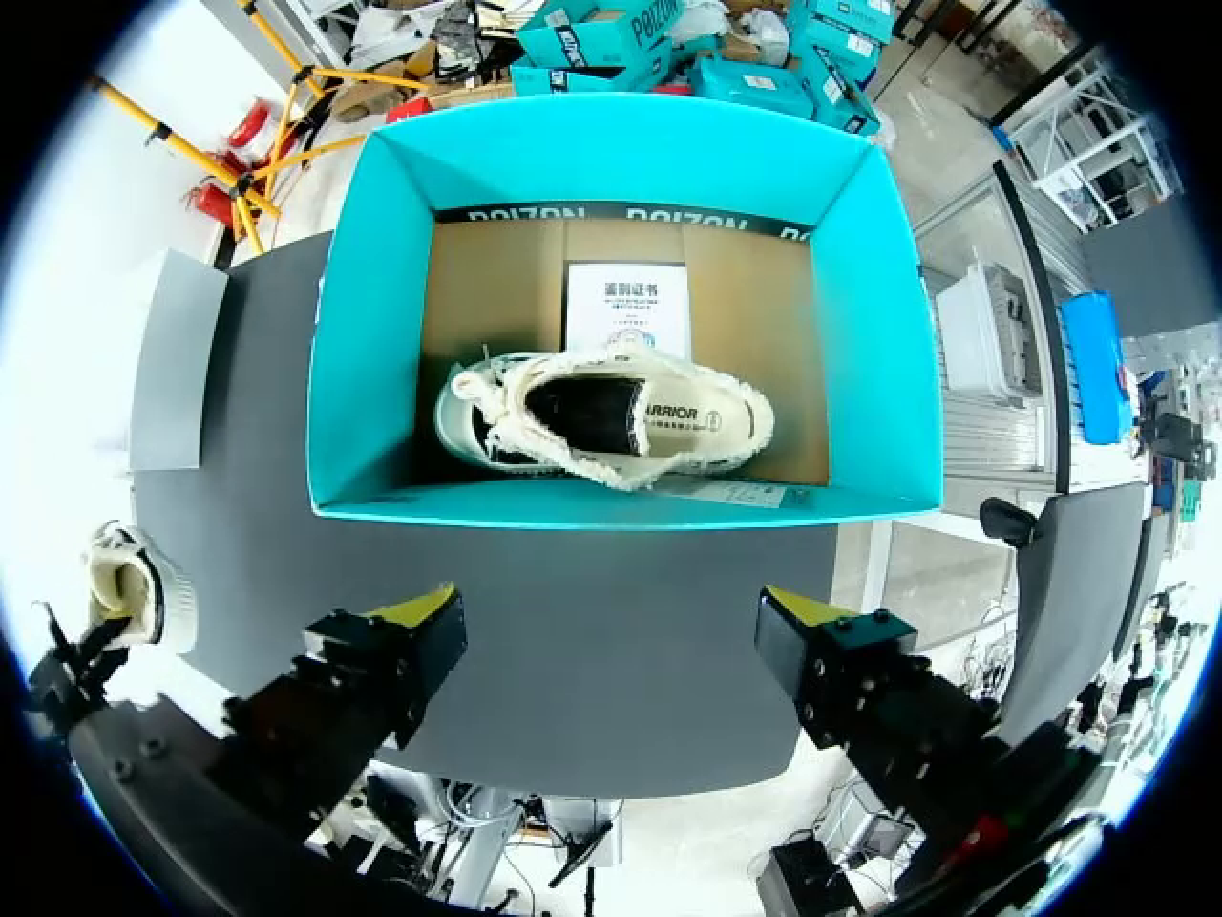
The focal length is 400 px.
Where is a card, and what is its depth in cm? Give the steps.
Location: (629, 312)
Endpoints: (566, 311), (688, 311)
Size in the image = 688 - 566 = 122 px
Physical size ≈ 11.1 cm
Depth = focal length · physical size / size in the image = 400 · 11.1 / 122 = 36.4 cm
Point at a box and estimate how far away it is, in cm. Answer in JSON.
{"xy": [384, 308], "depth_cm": 27.0}
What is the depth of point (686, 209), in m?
0.321
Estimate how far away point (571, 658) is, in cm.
35.1
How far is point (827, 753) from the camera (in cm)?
110.2
